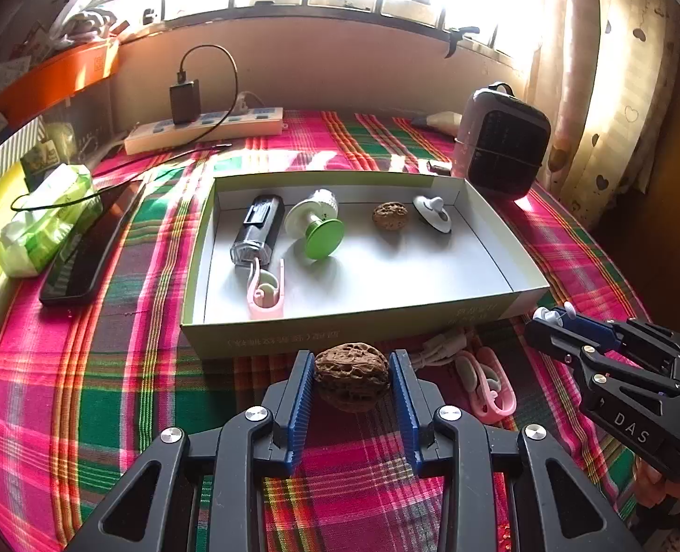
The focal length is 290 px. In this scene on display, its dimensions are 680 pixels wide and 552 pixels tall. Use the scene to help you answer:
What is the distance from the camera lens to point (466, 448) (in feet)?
0.196

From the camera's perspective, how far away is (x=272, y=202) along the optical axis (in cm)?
21.9

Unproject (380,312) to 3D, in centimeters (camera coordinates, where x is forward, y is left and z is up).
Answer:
(14.3, -2.1, -1.9)

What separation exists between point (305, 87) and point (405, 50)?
0.705ft

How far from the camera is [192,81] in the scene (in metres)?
0.307

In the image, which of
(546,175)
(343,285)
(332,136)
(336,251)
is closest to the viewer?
(343,285)

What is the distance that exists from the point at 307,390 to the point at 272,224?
135mm

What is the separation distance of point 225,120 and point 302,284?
314mm

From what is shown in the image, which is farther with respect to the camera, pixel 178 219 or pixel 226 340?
pixel 178 219

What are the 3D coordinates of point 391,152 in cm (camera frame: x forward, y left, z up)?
(37.4, -7.0, 17.5)

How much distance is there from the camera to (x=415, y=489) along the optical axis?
0.368 feet

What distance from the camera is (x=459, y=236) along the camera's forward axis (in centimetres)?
25.2

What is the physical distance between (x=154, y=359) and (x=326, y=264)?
0.443ft

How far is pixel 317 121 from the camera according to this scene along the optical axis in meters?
0.438

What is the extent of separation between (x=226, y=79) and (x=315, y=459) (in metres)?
0.586

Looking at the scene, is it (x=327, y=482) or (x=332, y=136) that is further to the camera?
(x=332, y=136)

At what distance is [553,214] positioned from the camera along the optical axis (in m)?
0.339

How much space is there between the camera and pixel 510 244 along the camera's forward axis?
21.3 centimetres

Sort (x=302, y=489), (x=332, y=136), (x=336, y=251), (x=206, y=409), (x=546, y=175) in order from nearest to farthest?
(x=302, y=489) < (x=206, y=409) < (x=336, y=251) < (x=332, y=136) < (x=546, y=175)

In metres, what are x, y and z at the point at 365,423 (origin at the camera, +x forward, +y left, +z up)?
(0.136, -0.013, -0.077)

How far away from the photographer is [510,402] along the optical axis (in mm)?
132

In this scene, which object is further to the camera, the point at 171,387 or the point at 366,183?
the point at 366,183

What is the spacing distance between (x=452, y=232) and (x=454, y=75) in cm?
47.3
